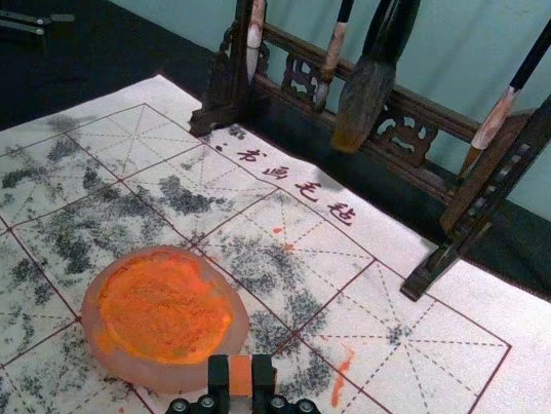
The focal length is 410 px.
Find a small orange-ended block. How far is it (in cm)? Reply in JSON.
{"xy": [239, 363], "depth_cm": 15.2}
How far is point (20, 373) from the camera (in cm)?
23.3
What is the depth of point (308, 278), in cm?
29.2
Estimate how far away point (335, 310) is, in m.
0.274
